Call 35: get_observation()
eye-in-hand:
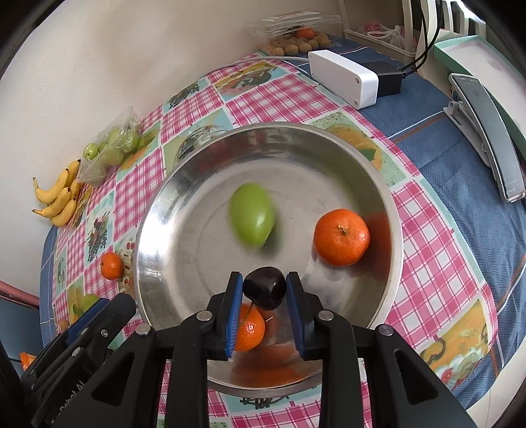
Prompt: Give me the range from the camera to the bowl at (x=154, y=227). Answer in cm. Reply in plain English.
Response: Close to 19.1 cm.

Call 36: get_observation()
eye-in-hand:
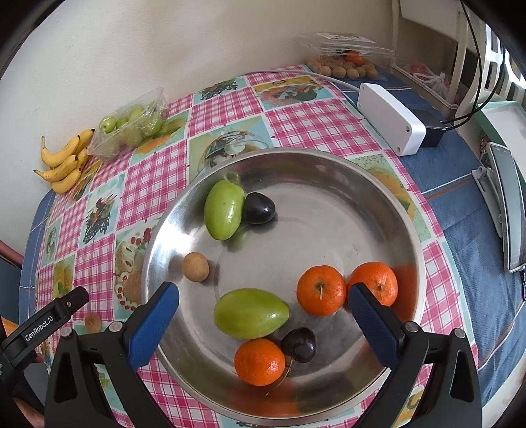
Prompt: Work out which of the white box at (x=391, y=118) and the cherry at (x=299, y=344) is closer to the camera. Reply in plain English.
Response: It looks like the cherry is nearer.

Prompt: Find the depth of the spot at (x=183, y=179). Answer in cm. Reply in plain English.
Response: 23.9 cm, roughly.

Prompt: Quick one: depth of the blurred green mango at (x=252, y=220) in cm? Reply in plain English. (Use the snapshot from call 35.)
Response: Maybe 14.6 cm.

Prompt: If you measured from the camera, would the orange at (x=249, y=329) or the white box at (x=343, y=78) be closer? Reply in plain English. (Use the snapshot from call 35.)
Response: The orange is closest.

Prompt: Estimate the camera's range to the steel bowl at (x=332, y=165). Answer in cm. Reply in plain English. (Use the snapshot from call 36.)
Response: The depth is 16.8 cm.

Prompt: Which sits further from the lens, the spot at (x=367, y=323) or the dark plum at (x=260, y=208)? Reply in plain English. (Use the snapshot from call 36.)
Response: The dark plum at (x=260, y=208) is further away.

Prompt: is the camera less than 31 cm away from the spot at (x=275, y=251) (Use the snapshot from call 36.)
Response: yep

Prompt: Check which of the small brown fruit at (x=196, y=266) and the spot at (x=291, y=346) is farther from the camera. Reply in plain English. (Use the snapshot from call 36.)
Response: The small brown fruit at (x=196, y=266) sits farther back.

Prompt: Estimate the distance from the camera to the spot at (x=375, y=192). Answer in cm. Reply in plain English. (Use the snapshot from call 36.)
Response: 14.9 cm or so.

